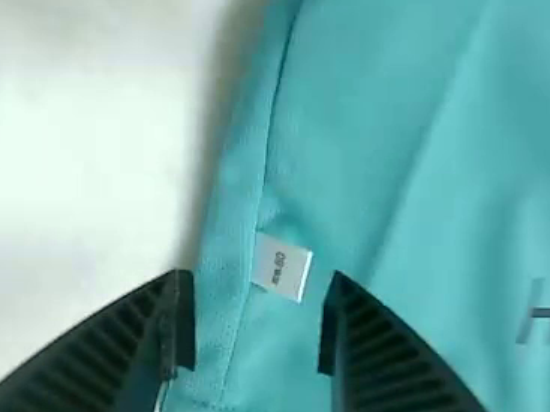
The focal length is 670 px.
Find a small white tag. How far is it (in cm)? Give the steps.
Position in the image: (282, 270)
Edge pixels: (253, 258), (305, 277)
Apparent size = √((305 − 253)² + (277 − 258)²) = 55 px
True size ≈ 1.4 cm
Distance = focal length × true size / apparent size = 670 × 1.4 / 55 = 17.1 cm
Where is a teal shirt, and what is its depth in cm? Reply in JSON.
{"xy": [456, 185], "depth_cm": 16.1}
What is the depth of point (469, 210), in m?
0.165
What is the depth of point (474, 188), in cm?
16.2
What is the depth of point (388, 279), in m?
0.171
